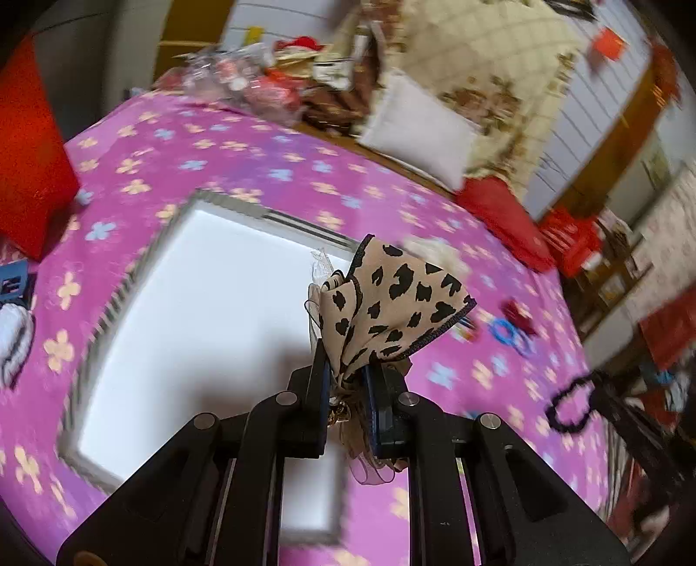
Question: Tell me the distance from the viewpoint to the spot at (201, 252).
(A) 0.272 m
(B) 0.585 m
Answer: A

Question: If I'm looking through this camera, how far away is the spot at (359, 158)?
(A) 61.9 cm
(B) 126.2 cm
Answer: A

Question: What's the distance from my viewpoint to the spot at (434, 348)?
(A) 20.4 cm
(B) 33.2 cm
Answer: B

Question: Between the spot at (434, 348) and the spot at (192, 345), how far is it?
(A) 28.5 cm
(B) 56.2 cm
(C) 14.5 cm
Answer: A

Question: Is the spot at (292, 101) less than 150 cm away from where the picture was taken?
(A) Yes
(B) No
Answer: A

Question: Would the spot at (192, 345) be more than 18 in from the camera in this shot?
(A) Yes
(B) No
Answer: B

